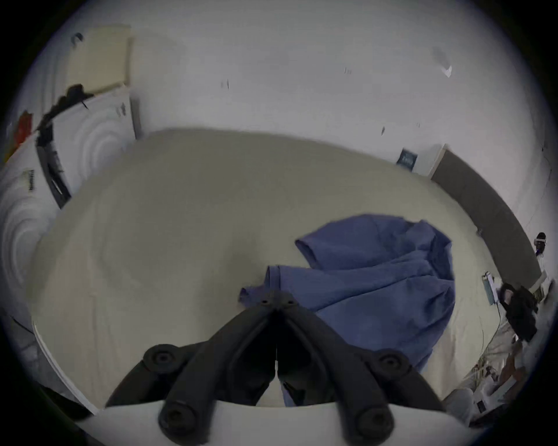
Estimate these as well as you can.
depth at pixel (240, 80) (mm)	611
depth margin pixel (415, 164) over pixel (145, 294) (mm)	507
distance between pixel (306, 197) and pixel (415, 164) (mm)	828
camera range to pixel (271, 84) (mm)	635
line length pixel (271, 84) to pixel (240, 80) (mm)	158
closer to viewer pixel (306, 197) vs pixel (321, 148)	pixel (306, 197)
